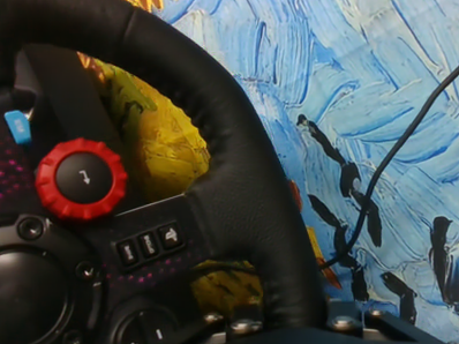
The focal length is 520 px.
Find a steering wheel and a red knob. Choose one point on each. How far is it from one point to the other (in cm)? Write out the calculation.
Steering wheel: pixel (4, 8), depth ~ 21.2 cm
Red knob: pixel (83, 177), depth ~ 22.4 cm
Offset in the image plane ~ 7.4 cm
Depth offset = 22.4 - 21.2 = 1.2 cm
Straight-line distance = sqrt(offset in the image plane**2 + depth offset**2) = sqrt(7.4**2 + 1.2**2) = 7.5 cm
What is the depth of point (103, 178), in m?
0.228
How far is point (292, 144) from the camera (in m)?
0.344
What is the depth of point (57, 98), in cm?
29.3
